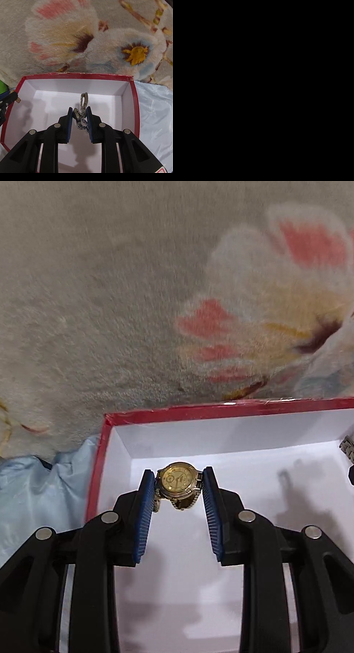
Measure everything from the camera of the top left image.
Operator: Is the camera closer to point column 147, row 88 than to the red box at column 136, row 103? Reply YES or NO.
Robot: NO
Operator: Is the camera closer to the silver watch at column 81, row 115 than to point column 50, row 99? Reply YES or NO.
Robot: YES
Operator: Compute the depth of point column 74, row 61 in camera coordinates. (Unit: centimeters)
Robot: approx. 19.8 centimeters
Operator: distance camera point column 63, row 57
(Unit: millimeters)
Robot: approx. 185 millimeters
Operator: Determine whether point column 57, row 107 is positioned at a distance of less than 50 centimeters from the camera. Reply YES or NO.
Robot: YES
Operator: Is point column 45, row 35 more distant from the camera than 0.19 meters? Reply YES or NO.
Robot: NO
